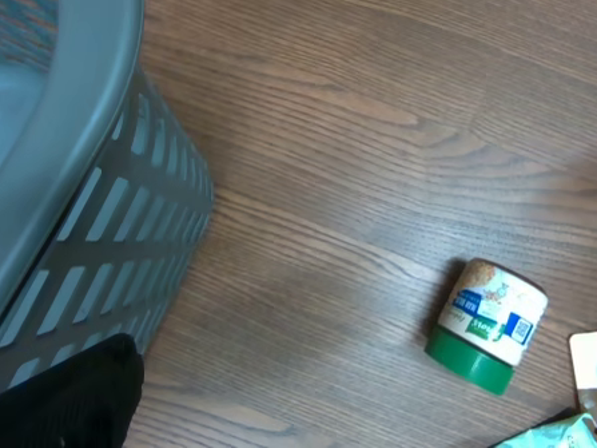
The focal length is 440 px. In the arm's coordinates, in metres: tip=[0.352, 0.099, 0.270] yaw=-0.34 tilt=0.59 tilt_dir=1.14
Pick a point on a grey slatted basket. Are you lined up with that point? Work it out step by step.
Grey slatted basket: pixel (26, 167)
Where the gripper would land: (337, 292)
Error right in the image ≈ -0.078 m
Error up in the image ≈ 0.043 m
Image right, in the arm's axes = (cos(yaw), sin(yaw)) = (cos(-0.34), sin(-0.34)) = (0.943, -0.333)
Image up, in the arm's axes = (-sin(yaw), cos(yaw)) = (0.333, 0.943)
Move = error right × image right + error up × image up = -0.078 × (0.943, -0.333) + 0.043 × (0.333, 0.943) = (-0.059, 0.067) m
New position = tip + move = (0.352, 0.099) + (-0.059, 0.067) = (0.293, 0.166) m
Length of the move = √((-0.059)² + 0.067²) = 0.089 m
Lined up (within 0.02 m)? 0.089 ≥ 0.02, so no
